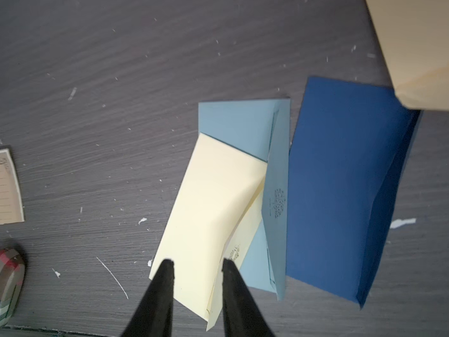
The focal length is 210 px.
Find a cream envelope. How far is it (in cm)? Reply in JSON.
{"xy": [211, 226], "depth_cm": 27.8}
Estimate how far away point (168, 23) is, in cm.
27.5
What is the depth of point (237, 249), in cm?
26.9
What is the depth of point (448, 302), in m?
0.21
